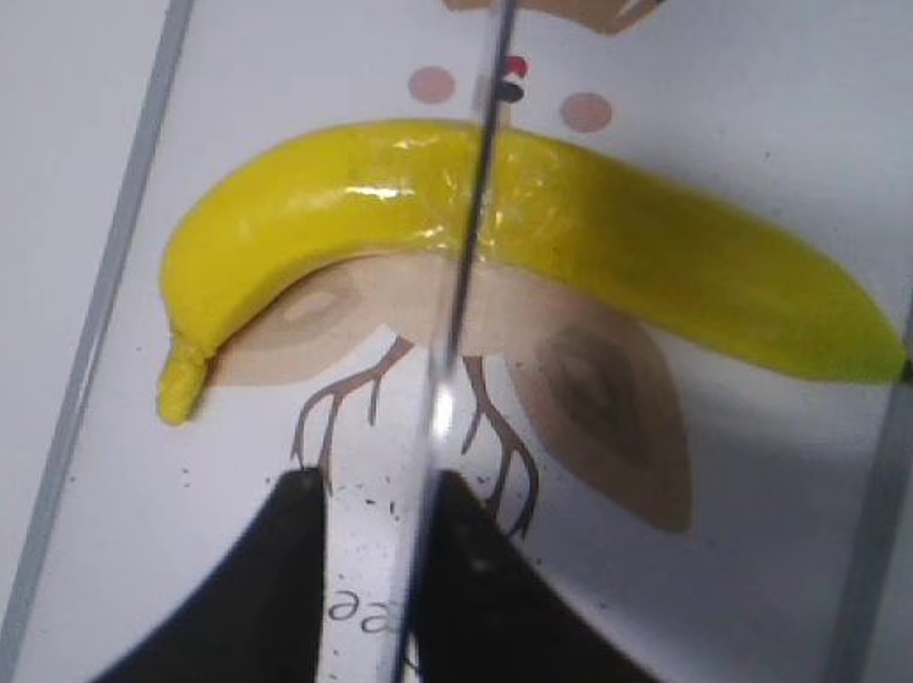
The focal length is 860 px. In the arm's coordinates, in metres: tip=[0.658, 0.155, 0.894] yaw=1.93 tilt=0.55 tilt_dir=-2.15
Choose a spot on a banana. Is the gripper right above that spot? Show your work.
Banana: at (525, 253)
Spot straight below the gripper: (507, 466)
Gap right in the image: about 0.009 m
Gap up in the image: about 0.052 m
Image right, in the arm's axes = (cos(yaw), sin(yaw)) = (cos(1.93), sin(1.93)) = (-0.352, 0.936)
Image up, in the arm's axes = (-sin(yaw), cos(yaw)) = (-0.936, -0.352)
Move = gap right * image right + gap up * image up = 0.009 * (-0.352, 0.936) + 0.052 * (-0.936, -0.352) = (-0.052, -0.010) m
New position = tip + move = (0.658, 0.155) + (-0.052, -0.010) = (0.606, 0.145) m
Distance to move = sqrt((-0.052)^2 + (-0.010)^2) = 0.053 m
Lined up (within 0.02 m)? 0.053 >= 0.02, so no
